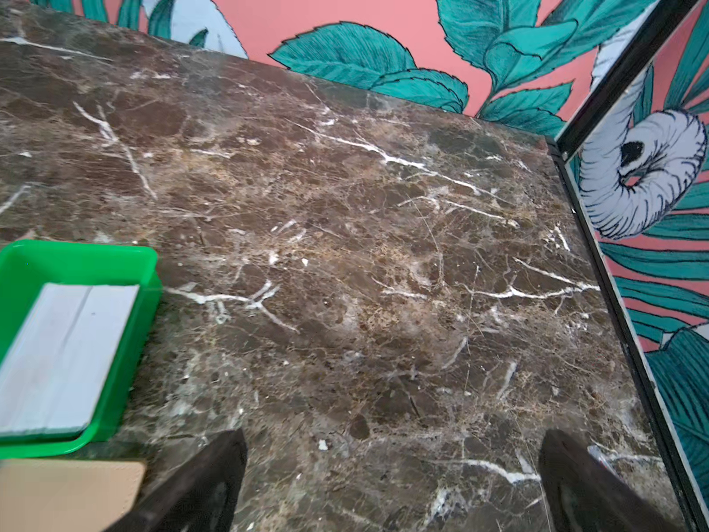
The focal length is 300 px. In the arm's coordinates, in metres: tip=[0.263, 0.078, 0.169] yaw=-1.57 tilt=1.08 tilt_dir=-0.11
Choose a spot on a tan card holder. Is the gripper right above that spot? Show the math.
Tan card holder: pixel (61, 495)
Going straight down, the gripper lands at: (349, 474)
Offset right in the image ≈ -0.178 m
Offset up in the image ≈ -0.014 m
Image right, in the arm's axes = (cos(yaw), sin(yaw)) = (cos(-1.57), sin(-1.57)) = (0.001, -1.000)
Image up, in the arm's axes = (-sin(yaw), cos(yaw)) = (1.000, 0.001)
Move = offset right · image right + offset up · image up = -0.178 · (0.001, -1.000) + (-0.014) · (1.000, 0.001) = (-0.014, 0.178) m
New position = tip + move = (0.263, 0.078) + (-0.014, 0.178) = (0.249, 0.256) m
Length of the move = √((-0.014)² + 0.178²) = 0.179 m
Lined up (within 0.02 m)? 0.179 ≥ 0.02, so no
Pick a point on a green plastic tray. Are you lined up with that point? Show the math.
Green plastic tray: pixel (94, 270)
Going straight down, the gripper lands at: (349, 474)
Offset right in the image ≈ -0.207 m
Offset up in the image ≈ 0.116 m
Image right, in the arm's axes = (cos(yaw), sin(yaw)) = (cos(-1.57), sin(-1.57)) = (0.001, -1.000)
Image up, in the arm's axes = (-sin(yaw), cos(yaw)) = (1.000, 0.001)
Move = offset right · image right + offset up · image up = -0.207 · (0.001, -1.000) + 0.116 · (1.000, 0.001) = (0.116, 0.207) m
New position = tip + move = (0.263, 0.078) + (0.116, 0.207) = (0.379, 0.285) m
Length of the move = √(0.116² + 0.207²) = 0.237 m
Lined up (within 0.02 m)? 0.237 ≥ 0.02, so no
